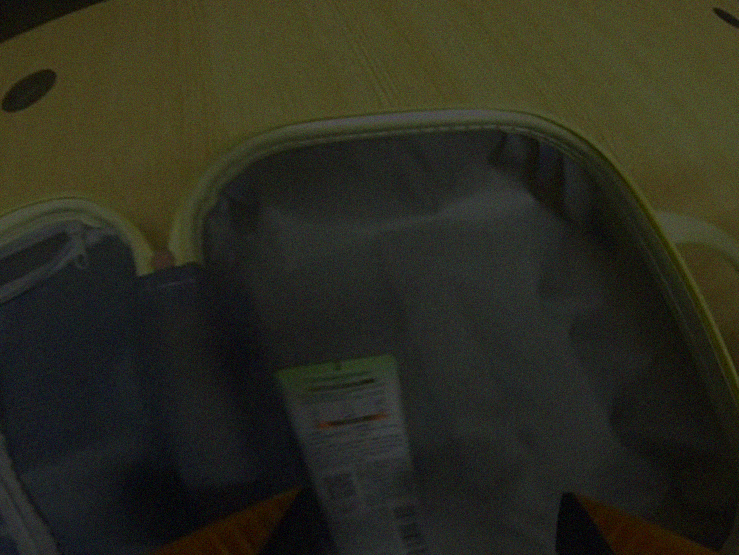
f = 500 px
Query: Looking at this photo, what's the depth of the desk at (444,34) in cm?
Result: About 38.2 cm.
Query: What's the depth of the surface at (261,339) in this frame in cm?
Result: About 24.3 cm.
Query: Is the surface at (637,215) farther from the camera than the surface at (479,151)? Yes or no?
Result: No.
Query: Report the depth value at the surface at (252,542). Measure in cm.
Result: About 11.1 cm.
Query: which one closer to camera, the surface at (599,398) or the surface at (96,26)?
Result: The surface at (599,398).
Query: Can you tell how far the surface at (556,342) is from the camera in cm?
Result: About 25.7 cm.
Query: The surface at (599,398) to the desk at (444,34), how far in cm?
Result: About 36.0 cm.
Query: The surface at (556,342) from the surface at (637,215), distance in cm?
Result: About 9.2 cm.
